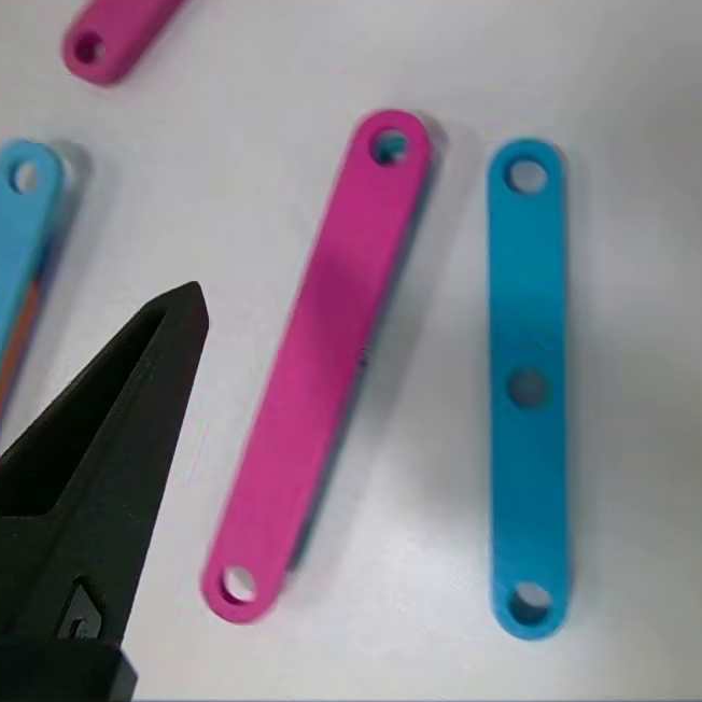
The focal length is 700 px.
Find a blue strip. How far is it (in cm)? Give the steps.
Position in the image: (528, 277)
Endpoints: (524, 140), (531, 638)
Size in pixels = sqrt((531 - 524)**2 + (638 - 140)**2) = 498 px
Actual size ~ 11.5 cm
Depth = focal length * actual size / size in pixels = 700 * 11.5 / 498 = 16.2 cm
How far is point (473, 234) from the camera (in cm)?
17.2
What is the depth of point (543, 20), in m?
0.171
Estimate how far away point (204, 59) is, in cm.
18.8
